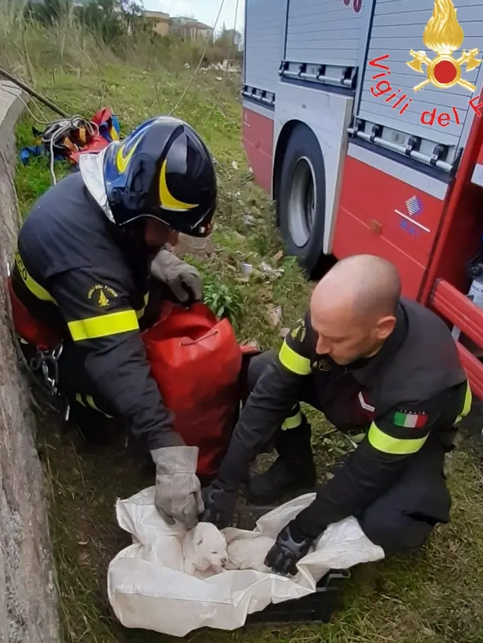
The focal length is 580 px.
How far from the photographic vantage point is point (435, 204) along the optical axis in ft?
9.00

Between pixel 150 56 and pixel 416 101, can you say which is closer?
pixel 416 101

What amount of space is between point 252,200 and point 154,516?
13.9 ft

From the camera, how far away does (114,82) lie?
924 centimetres

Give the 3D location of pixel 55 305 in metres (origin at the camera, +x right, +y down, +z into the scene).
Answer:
(-0.69, -0.06, 2.17)

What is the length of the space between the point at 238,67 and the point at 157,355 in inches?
520

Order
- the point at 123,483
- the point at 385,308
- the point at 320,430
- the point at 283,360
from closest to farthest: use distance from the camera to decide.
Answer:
the point at 385,308
the point at 283,360
the point at 123,483
the point at 320,430

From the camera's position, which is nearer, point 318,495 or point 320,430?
point 318,495

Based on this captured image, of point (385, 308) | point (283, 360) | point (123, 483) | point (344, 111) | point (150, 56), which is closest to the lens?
point (385, 308)

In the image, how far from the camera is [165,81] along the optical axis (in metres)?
10.9

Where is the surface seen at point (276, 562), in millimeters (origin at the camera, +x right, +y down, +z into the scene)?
(118, 820, 1942)

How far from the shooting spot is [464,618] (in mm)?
2159

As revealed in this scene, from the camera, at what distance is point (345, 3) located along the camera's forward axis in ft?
11.7

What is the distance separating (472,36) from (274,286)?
6.71 feet

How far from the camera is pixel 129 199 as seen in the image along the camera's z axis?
1.83m

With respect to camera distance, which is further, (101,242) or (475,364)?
(475,364)

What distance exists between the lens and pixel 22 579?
1.35m

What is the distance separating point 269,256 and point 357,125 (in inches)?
62.1

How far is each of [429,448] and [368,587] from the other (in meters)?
0.63

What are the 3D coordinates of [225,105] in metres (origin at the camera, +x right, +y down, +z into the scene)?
(-0.30, -4.22, 11.43)

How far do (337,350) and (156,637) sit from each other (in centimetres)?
117

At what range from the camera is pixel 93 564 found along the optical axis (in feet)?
6.93

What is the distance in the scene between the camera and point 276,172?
507cm
